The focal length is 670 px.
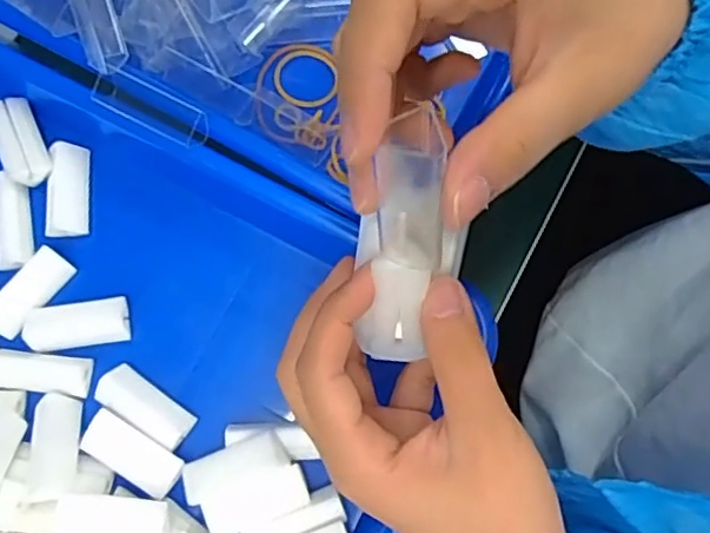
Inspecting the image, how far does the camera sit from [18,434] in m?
0.30

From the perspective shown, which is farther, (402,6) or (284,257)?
(284,257)

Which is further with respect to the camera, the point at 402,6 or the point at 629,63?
the point at 629,63

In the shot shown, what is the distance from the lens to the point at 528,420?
1.359ft

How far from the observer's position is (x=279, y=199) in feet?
1.05

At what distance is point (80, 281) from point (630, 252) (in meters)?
0.29

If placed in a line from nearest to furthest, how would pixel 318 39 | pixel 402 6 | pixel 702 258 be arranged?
1. pixel 402 6
2. pixel 702 258
3. pixel 318 39

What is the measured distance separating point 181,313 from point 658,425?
235 mm

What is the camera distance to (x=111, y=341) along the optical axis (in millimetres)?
322

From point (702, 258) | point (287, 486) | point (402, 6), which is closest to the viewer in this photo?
point (402, 6)

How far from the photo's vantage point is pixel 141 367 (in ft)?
1.06

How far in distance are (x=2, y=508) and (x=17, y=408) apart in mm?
46

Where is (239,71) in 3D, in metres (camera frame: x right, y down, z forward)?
(-0.061, -0.102, 0.351)

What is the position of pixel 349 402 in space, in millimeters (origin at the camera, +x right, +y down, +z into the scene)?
(-2, 45, 224)

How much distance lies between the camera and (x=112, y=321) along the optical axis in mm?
322

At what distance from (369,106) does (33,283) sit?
223 millimetres

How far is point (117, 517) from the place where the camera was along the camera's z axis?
28.1 centimetres

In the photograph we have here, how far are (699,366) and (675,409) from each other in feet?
0.07

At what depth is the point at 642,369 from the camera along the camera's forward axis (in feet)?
1.18

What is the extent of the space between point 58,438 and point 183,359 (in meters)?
0.06

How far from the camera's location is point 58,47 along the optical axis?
1.085 feet

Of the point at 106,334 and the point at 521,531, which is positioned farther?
the point at 106,334

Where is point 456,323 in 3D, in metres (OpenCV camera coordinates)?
(0.034, 0.019, 0.226)
